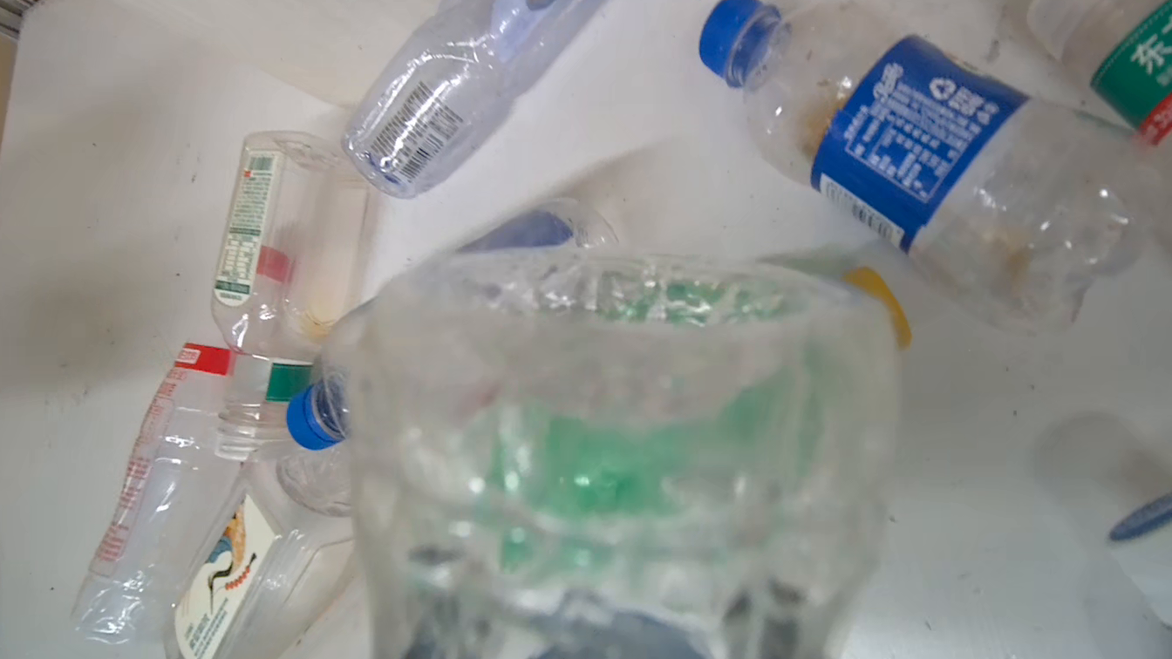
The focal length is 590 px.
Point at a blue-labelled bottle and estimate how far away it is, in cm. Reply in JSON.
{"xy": [991, 180], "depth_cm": 16.9}
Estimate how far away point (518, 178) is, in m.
0.311
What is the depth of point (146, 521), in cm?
30.5
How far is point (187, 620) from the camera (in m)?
0.270
